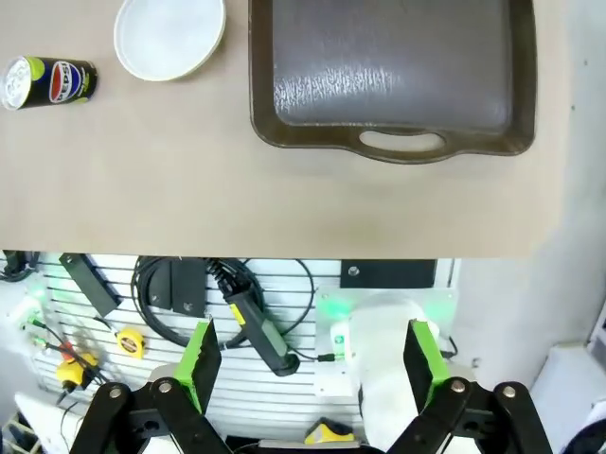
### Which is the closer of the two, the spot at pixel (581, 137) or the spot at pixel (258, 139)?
The spot at pixel (258, 139)

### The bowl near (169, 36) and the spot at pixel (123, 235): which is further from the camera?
The spot at pixel (123, 235)

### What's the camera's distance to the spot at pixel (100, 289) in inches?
Around 22.4 in

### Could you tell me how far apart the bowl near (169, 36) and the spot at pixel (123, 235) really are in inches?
Around 9.4 in

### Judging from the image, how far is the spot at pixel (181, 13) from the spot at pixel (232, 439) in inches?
Around 32.7 in

